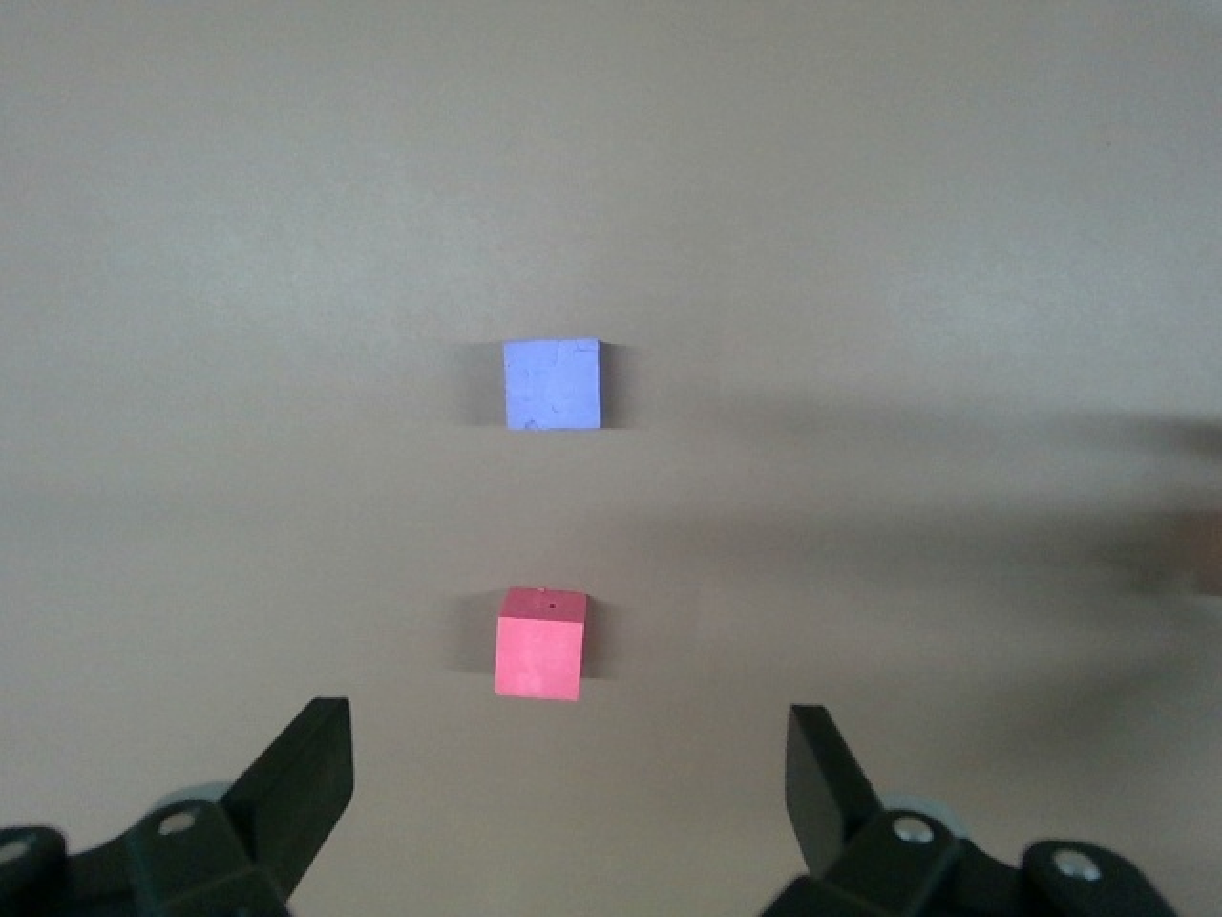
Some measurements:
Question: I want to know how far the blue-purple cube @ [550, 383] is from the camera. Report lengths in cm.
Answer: Roughly 48.6 cm from the viewpoint.

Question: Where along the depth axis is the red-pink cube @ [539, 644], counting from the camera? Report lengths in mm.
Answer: Close to 519 mm.

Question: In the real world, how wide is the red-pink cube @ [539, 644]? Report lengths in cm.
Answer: The red-pink cube @ [539, 644]: about 6.3 cm.

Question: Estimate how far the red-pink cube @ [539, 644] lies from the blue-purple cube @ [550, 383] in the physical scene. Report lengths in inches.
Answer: Around 7.2 in.

